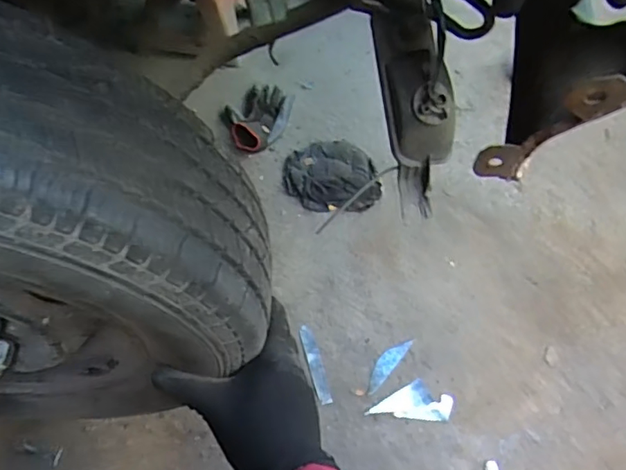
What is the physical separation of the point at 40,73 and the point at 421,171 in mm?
337

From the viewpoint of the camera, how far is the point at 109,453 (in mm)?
793

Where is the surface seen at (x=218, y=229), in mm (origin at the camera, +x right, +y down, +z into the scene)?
(-65, -4, 374)

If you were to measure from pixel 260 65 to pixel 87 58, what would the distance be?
931 millimetres

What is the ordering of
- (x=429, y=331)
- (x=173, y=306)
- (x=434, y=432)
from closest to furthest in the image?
1. (x=173, y=306)
2. (x=434, y=432)
3. (x=429, y=331)

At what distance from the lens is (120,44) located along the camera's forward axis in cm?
128.6

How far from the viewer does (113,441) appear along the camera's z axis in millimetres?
803

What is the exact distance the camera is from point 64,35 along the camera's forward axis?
331 millimetres

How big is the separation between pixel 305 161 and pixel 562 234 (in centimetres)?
49.7

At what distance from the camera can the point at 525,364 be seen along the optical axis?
862 mm

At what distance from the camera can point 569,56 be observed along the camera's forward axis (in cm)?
33.9

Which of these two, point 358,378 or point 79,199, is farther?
point 358,378

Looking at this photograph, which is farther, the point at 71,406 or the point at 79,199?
the point at 71,406

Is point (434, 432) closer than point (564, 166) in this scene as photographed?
Yes

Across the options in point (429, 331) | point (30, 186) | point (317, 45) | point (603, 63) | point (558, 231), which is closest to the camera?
point (30, 186)

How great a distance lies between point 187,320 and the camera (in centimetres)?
38.1

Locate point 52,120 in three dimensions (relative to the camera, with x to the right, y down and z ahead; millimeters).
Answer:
(-141, -62, 297)

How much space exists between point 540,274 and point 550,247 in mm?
66

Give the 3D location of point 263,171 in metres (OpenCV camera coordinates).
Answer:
(-0.097, -0.124, 1.071)

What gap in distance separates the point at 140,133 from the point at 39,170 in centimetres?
6.8

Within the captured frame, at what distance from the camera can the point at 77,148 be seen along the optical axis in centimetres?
30.1

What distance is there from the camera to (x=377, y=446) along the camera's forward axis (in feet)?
2.591

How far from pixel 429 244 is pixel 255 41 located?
539 millimetres
